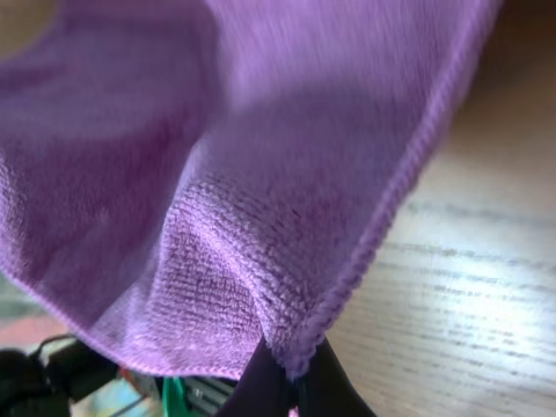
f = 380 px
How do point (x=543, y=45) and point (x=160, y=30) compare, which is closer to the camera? point (x=543, y=45)
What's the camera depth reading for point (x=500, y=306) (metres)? about 0.160 meters
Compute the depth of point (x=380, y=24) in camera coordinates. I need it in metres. about 0.146 meters
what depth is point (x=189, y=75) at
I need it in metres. about 0.207 meters
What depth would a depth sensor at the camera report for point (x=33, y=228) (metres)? about 0.166 meters
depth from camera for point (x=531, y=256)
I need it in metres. about 0.146 meters
